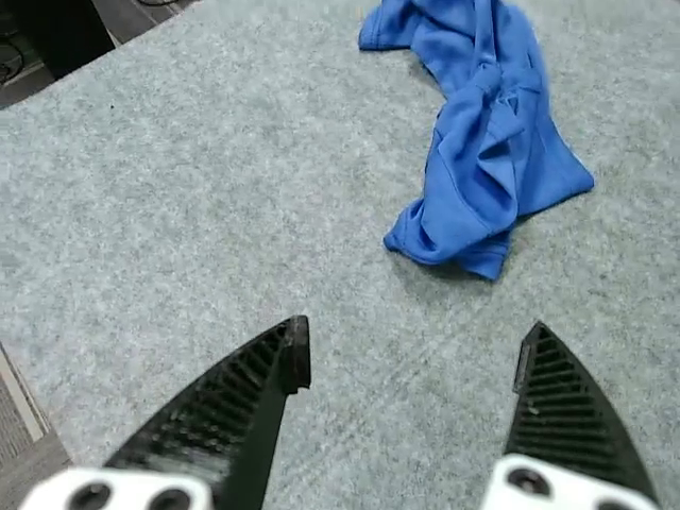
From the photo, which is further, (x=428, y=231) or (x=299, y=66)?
(x=299, y=66)

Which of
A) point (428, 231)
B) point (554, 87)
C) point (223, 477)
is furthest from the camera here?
point (554, 87)

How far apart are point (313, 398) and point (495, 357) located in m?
0.115

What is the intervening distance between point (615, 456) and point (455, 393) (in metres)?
0.217

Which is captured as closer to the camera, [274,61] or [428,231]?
[428,231]

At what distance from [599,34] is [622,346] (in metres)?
0.290

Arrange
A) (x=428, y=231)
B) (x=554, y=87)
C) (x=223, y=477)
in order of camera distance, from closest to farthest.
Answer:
(x=223, y=477), (x=428, y=231), (x=554, y=87)

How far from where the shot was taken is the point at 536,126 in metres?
0.363

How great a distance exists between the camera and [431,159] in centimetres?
33.5

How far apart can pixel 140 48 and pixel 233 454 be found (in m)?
0.501

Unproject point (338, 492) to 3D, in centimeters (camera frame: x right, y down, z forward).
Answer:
(0.7, 13.7, 27.6)

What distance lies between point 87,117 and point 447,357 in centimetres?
38.7

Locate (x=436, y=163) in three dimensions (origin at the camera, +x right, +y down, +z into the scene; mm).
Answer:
(75, -59, 330)

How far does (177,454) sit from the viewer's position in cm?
8.4

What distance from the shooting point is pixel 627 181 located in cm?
35.1

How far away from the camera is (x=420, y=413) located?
28.9cm

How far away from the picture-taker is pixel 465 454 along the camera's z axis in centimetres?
27.6

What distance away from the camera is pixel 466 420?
0.284 metres

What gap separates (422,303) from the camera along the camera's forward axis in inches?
12.59

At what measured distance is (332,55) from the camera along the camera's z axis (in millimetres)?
442

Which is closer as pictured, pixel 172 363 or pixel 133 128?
pixel 172 363

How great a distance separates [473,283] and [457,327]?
0.034 metres

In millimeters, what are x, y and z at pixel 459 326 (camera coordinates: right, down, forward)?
(85, 49, 309)
